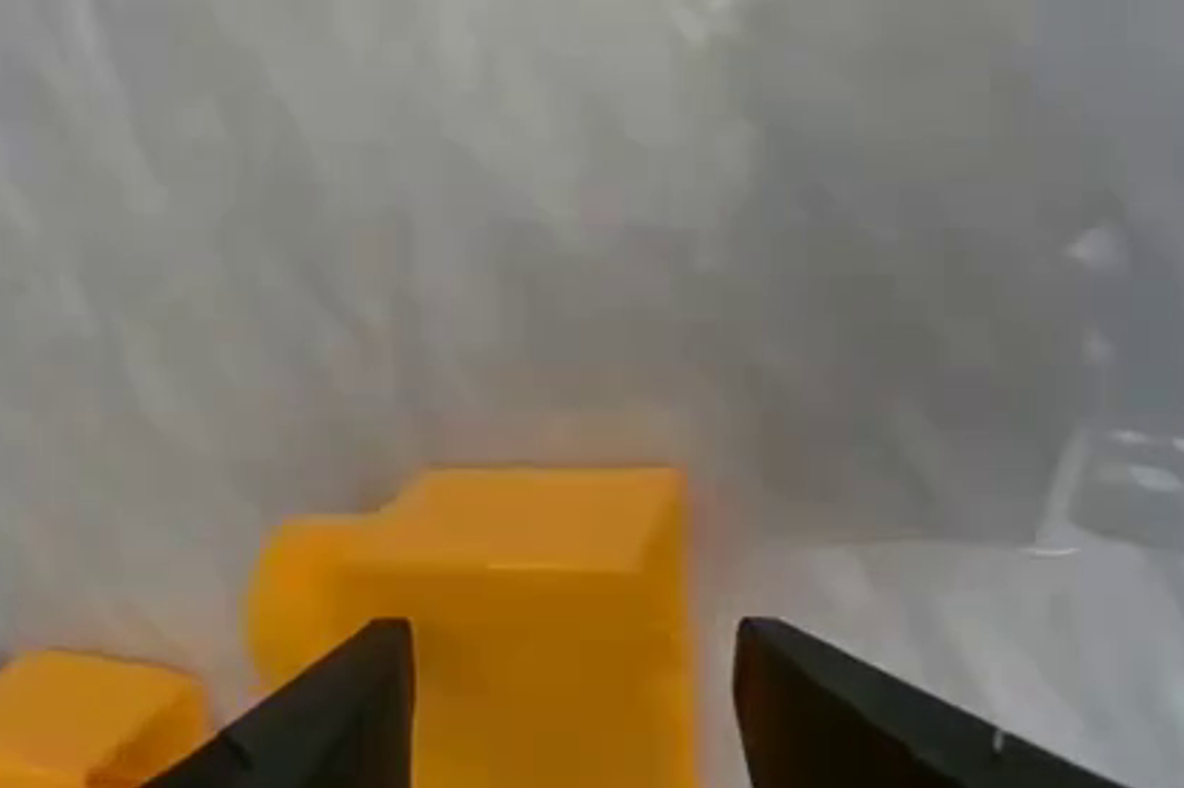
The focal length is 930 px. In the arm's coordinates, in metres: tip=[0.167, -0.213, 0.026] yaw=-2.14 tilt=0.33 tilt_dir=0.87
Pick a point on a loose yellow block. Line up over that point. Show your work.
Loose yellow block: pixel (546, 718)
Where the gripper would land: (577, 662)
Error right in the picture ~ -0.004 m
Error up in the picture ~ -0.009 m
Picture right, in the arm's axes = (cos(yaw), sin(yaw)) = (cos(-2.14), sin(-2.14)) = (-0.539, -0.842)
Picture up, in the arm's axes = (-sin(yaw), cos(yaw)) = (0.842, -0.539)
Move = error right * picture right + error up * picture up = -0.004 * (-0.539, -0.842) + (-0.009) * (0.842, -0.539) = (-0.005, 0.008) m
Goal = tip + move = (0.167, -0.213) + (-0.005, 0.008) = (0.162, -0.205) m
Length of the move = sqrt((-0.005)**2 + 0.008**2) = 0.009 m
Lined up before moving (within 0.02 m)? 0.009 < 0.02, so yes
